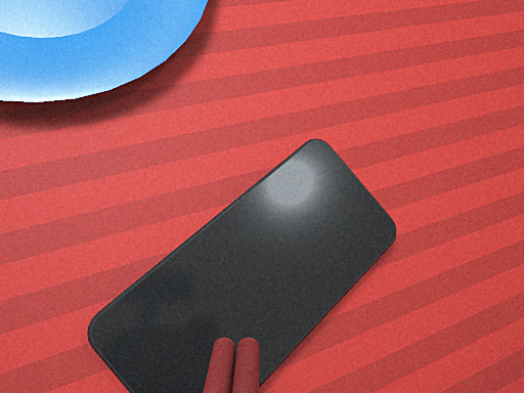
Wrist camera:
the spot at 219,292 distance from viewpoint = 182 mm.
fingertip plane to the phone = 58 mm.
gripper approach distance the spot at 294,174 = 87 mm.
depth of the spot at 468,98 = 263 mm.
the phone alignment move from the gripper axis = Right by 2 mm; up by 5 mm.
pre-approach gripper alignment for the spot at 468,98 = Right by 155 mm; up by 99 mm.
